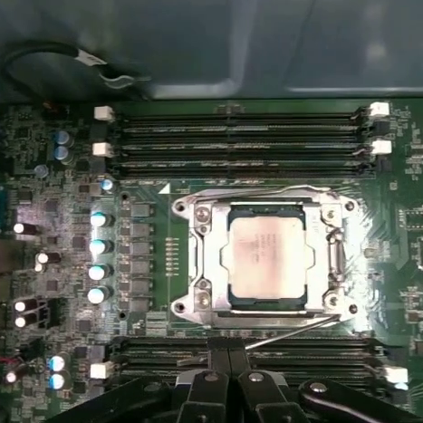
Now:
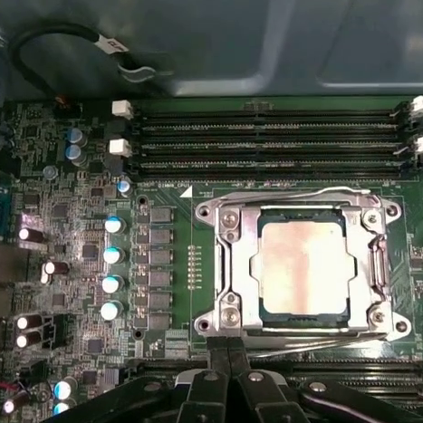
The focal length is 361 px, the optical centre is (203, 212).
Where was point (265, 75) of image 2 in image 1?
[235, 81]
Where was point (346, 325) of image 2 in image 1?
[304, 308]
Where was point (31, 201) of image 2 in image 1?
[24, 197]
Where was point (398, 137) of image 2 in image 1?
[357, 138]
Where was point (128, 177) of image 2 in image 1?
[111, 175]
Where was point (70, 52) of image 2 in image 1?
[54, 65]
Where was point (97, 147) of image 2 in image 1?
[83, 147]
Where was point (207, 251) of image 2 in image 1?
[183, 242]
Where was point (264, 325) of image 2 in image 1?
[233, 308]
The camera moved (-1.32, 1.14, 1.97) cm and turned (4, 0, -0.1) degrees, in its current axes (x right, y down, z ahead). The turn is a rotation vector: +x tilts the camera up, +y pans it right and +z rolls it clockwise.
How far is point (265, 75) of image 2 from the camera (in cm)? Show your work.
Same point in image 1: (235, 81)
Lens distortion: small
Corrected for the turn = (235, 81) rotated by (-4, 0, 0.1) degrees = (234, 109)
Disparity in y = 109 - 75 = 34 px
Pixels from centre = 109 - 212 = -103 px
Depth = (focal length · move down - pixels from centre · move ahead) / disparity = (361 · 1.14 - (-103) · 1.97) / 34 = (411.54 - (-202.91)) / 34 = 614.45 / 34 = 18.1 cm
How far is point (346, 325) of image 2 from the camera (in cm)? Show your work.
Same point in image 1: (304, 308)
Lens distortion: small
Corrected for the turn = (304, 308) rotated by (-4, 0, 0.1) degrees = (306, 336)
Disparity in x = 306 - 346 = -40 px
Pixels from centre = 306 - 203 = 103 px
Depth = (focal length · move right - pixels from centre · move ahead) / disparity = (361 · (-1.32) - 103 · 1.97) / (-40) = (-476.52 - 202.91) / (-40) = -679.43 / (-40) = 17.0 cm
